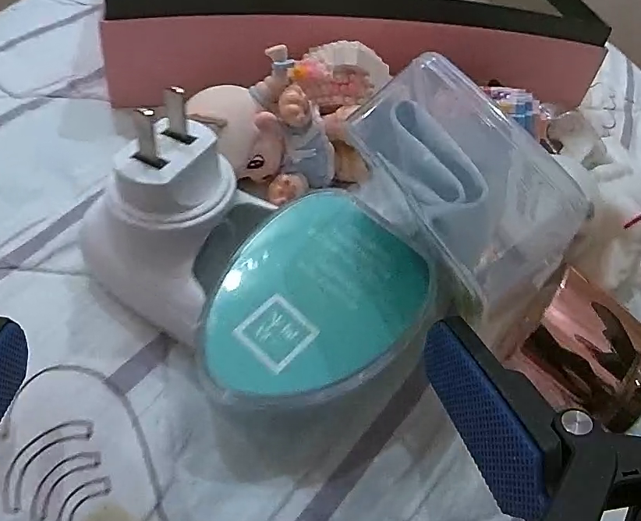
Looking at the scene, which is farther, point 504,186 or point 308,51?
point 308,51

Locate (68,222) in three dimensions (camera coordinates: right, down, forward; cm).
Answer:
(-9.0, -1.2, 15.5)

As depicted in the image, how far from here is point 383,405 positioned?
0.144 metres

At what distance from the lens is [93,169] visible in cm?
17.0

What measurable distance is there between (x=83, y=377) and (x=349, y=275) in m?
0.082

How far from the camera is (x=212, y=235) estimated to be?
12.9cm

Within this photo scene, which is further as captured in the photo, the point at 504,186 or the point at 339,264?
the point at 339,264

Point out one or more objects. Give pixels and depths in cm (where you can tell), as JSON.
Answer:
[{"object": "white plug adapter", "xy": [156, 215], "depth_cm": 11.9}, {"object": "floss tub", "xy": [460, 168], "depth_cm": 10.8}, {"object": "teal-lidded clear case", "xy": [312, 293]}, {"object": "doll", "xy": [281, 137], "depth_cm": 17.2}]

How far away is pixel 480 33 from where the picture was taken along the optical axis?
207 millimetres

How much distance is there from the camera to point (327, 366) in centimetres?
11.8

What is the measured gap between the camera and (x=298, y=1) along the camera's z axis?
0.578 feet

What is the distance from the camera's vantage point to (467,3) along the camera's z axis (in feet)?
0.640

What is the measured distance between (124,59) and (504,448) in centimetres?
19.2

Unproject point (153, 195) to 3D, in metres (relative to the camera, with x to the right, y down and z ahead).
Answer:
(-0.042, -0.016, 0.115)

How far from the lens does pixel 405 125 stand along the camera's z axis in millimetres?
114

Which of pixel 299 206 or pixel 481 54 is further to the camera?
pixel 481 54

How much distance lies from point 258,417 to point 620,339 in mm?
113

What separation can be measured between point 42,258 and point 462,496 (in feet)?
0.517
